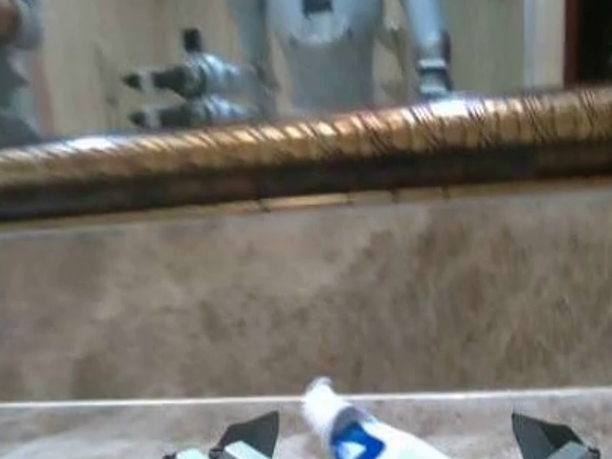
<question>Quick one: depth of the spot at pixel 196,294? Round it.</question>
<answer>43 cm</answer>
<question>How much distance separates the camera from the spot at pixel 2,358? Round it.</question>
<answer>48 cm</answer>
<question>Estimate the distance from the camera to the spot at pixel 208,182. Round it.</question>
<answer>40 cm</answer>
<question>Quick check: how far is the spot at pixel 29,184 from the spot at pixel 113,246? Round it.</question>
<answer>7 cm</answer>
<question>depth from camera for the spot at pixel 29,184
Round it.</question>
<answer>43 cm</answer>
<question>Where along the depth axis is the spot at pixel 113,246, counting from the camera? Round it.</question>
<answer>44 cm</answer>
